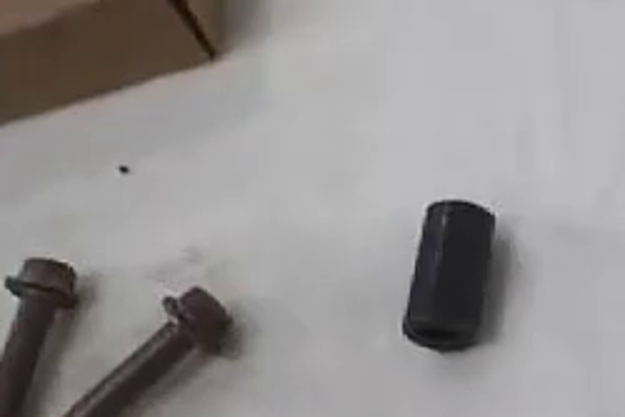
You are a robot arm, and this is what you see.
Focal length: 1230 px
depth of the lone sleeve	28.6 cm
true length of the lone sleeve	3.6 cm
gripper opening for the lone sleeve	1.9 cm
